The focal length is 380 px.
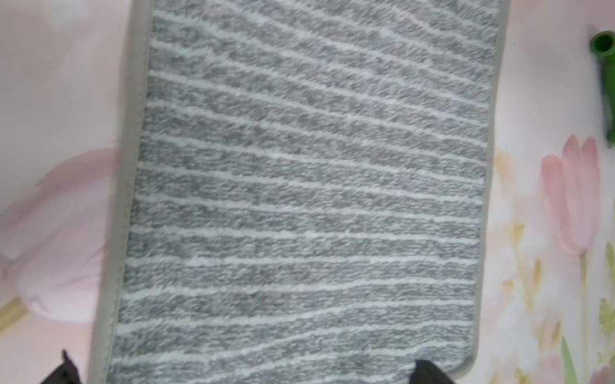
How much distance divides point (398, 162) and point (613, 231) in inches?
11.77

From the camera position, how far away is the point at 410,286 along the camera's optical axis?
0.836 ft

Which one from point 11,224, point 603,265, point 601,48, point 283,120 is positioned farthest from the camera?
point 603,265

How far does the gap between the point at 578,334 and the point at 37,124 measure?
0.444 meters

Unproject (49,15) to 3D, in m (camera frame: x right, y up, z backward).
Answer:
(-0.099, 0.064, -0.129)

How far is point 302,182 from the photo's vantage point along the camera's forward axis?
20.3 cm

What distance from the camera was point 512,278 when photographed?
32.3 centimetres

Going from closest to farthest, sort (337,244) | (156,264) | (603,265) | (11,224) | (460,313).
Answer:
(11,224)
(156,264)
(337,244)
(460,313)
(603,265)

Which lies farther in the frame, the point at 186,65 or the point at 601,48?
the point at 601,48

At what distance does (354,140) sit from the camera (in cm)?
22.2

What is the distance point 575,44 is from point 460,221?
20.9 cm

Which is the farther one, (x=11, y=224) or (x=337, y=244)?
(x=337, y=244)

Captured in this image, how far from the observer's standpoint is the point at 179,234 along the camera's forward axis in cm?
16.5

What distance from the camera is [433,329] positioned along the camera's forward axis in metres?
0.270

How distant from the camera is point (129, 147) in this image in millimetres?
150

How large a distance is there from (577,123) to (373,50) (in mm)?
246

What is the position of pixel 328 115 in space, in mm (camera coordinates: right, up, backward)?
(10, 40, -212)

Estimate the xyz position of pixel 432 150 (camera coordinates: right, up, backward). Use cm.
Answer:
(7.7, 2.6, -26.2)

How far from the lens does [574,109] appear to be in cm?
37.2

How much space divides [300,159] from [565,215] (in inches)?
10.96

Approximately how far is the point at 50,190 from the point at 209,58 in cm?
8.5

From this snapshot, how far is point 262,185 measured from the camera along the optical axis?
0.188 m

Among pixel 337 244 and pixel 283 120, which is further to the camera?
pixel 337 244
